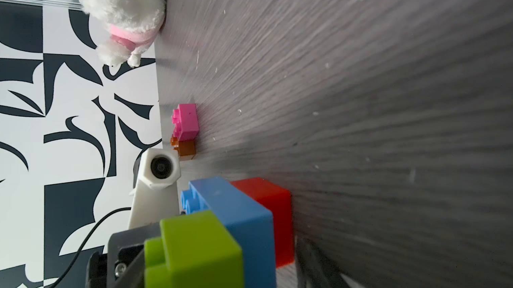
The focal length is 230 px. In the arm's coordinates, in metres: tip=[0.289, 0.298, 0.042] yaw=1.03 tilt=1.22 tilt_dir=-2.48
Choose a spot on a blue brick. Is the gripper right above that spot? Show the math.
Blue brick: pixel (245, 218)
Where the gripper would land: (280, 237)
Error right in the image ≈ 0.011 m (measured parallel to the ground, though from here the point appears left of the landing spot)
Error up in the image ≈ 0.020 m
Image right, in the arm's axes = (cos(yaw), sin(yaw)) = (cos(1.03), sin(1.03)) = (0.515, 0.857)
Image up, in the arm's axes = (-sin(yaw), cos(yaw)) = (-0.857, 0.515)
Move = error right * image right + error up * image up = 0.011 * (0.515, 0.857) + 0.020 * (-0.857, 0.515) = (-0.011, 0.020) m
New position = tip + move = (0.289, 0.298) + (-0.011, 0.020) = (0.278, 0.318) m
Length of the move = sqrt((-0.011)^2 + 0.020^2) = 0.023 m
Lined up (within 0.02 m)? 0.023 >= 0.02, so no
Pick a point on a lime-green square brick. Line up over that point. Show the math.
Lime-green square brick: pixel (193, 258)
Where the gripper would land: (280, 237)
Error right in the image ≈ 0.022 m (measured parallel to the ground, though from here the point appears left of the landing spot)
Error up in the image ≈ 0.016 m (measured parallel to the ground, though from here the point appears below the landing spot)
Image right, in the arm's axes = (cos(yaw), sin(yaw)) = (cos(1.03), sin(1.03)) = (0.515, 0.857)
Image up, in the arm's axes = (-sin(yaw), cos(yaw)) = (-0.857, 0.515)
Move = error right * image right + error up * image up = 0.022 * (0.515, 0.857) + 0.016 * (-0.857, 0.515) = (-0.002, 0.027) m
New position = tip + move = (0.289, 0.298) + (-0.002, 0.027) = (0.287, 0.325) m
Length of the move = sqrt((-0.002)^2 + 0.027^2) = 0.027 m
Lined up before moving (within 0.02 m)? 0.027 >= 0.02, so no
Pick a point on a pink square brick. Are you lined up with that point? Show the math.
Pink square brick: pixel (184, 115)
Where the gripper would land: (280, 237)
Error right in the image ≈ -0.172 m
Error up in the image ≈ 0.036 m
Image right, in the arm's axes = (cos(yaw), sin(yaw)) = (cos(1.03), sin(1.03)) = (0.515, 0.857)
Image up, in the arm's axes = (-sin(yaw), cos(yaw)) = (-0.857, 0.515)
Move = error right * image right + error up * image up = -0.172 * (0.515, 0.857) + 0.036 * (-0.857, 0.515) = (-0.119, -0.129) m
New position = tip + move = (0.289, 0.298) + (-0.119, -0.129) = (0.170, 0.169) m
Length of the move = sqrt((-0.119)^2 + (-0.129)^2) = 0.176 m
Lined up (within 0.02 m)? 0.176 >= 0.02, so no
